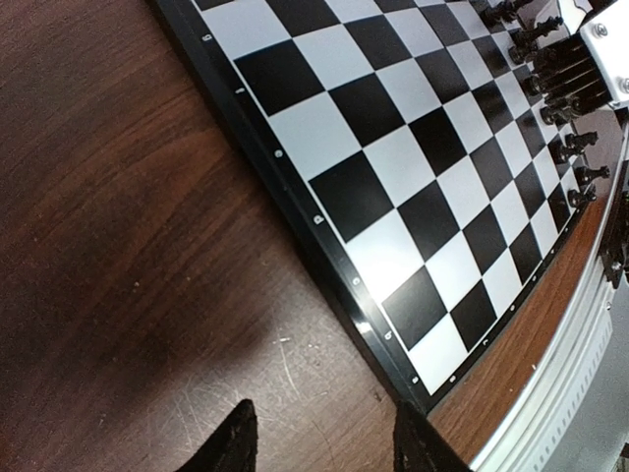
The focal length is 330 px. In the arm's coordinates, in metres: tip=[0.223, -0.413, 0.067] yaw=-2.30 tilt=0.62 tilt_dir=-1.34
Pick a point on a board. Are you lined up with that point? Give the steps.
Board: pixel (387, 125)
Where the gripper would land if lowered vertically: (281, 368)
Error right in the picture ≈ 0.045 m
Error up in the picture ≈ 0.116 m
Picture right, in the arm's axes = (cos(yaw), sin(yaw)) = (cos(-2.30), sin(-2.30)) = (-0.666, -0.746)
Picture up, in the arm's axes = (-sin(yaw), cos(yaw)) = (0.746, -0.666)
Move = error right × picture right + error up × picture up = 0.045 × (-0.666, -0.746) + 0.116 × (0.746, -0.666) = (0.057, -0.111) m
Target = tip + move = (0.223, -0.413) + (0.057, -0.111) = (0.280, -0.524) m
Distance to move = √(0.057² + (-0.111)²) = 0.125 m
Lined up (within 0.02 m)? 0.125 ≥ 0.02, so no
